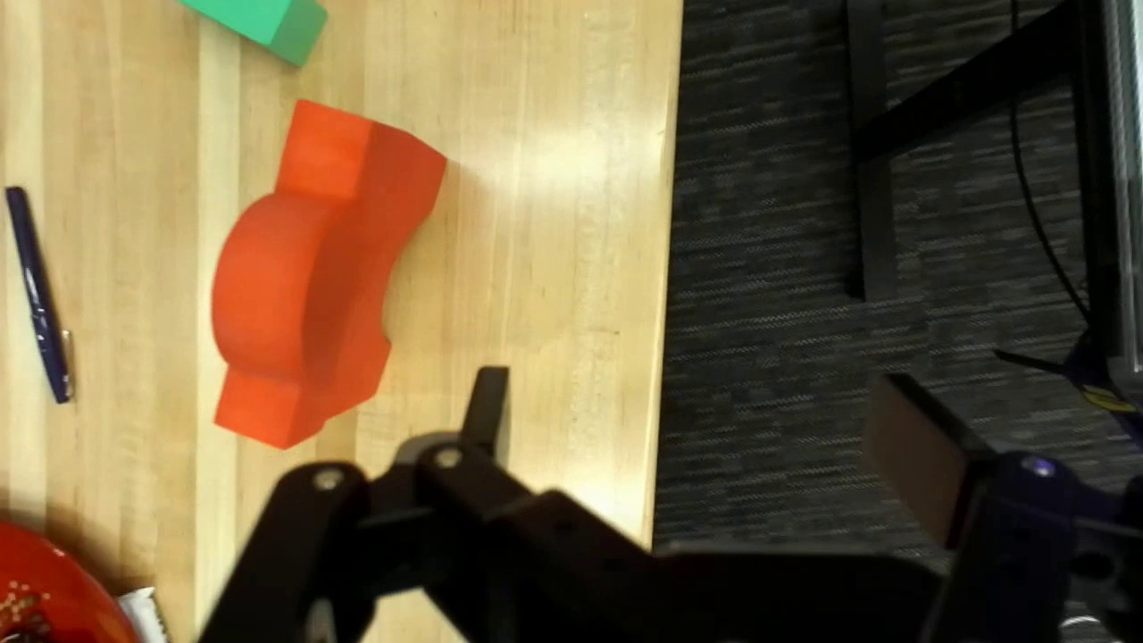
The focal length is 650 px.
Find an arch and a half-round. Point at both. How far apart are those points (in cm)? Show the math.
Arch: at (326, 157), depth ≈ 27.5 cm
Half-round: at (262, 280), depth ≈ 27.8 cm
Gap in the image plane ≈ 5.9 cm
Depth gap = 27.8 - 27.5 = 0.3 cm
Straight-line distance = sqrt(gap in the image plane^2 + depth gap^2) = sqrt(5.9^2 + 0.3^2) = 5.9 cm
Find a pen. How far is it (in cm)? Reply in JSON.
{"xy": [37, 296], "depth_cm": 40.8}
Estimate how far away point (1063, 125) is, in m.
1.288
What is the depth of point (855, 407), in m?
1.343
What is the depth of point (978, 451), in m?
0.124
